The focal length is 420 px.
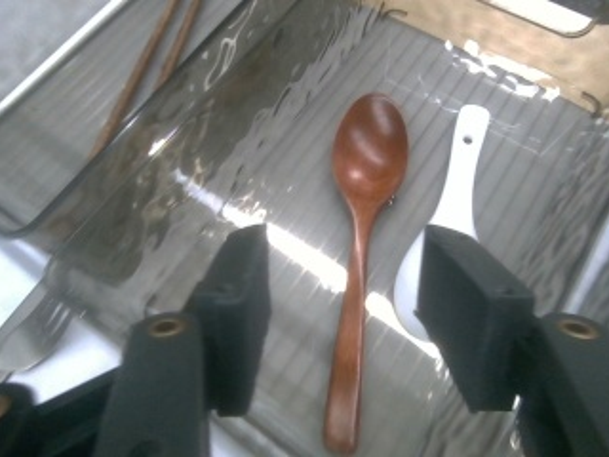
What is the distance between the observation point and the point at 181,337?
0.065 m

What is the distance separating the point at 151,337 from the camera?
0.214ft

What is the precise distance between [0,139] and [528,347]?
31.0 cm

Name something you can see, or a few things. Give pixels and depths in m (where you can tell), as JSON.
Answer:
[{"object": "white ceramic spoon", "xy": [442, 218]}, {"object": "wooden spoon", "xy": [358, 267], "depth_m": 0.205}]

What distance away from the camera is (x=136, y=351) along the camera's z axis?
62mm

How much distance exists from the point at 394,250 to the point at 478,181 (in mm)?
64

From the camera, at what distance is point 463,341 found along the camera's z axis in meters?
0.078

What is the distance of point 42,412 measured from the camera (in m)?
0.059

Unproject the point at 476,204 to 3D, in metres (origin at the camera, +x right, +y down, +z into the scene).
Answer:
(0.095, -0.013, 0.226)

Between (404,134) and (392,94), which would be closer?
(404,134)

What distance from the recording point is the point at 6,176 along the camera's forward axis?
252mm

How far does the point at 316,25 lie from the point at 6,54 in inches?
7.73

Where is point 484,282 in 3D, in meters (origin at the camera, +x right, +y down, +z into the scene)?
(0.032, 0.010, 0.073)

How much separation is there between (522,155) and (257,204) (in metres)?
0.154

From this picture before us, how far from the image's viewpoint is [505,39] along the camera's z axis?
0.821ft

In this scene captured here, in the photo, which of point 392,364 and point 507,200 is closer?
point 392,364

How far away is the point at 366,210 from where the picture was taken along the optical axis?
0.702 feet

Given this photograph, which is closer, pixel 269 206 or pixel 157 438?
pixel 157 438
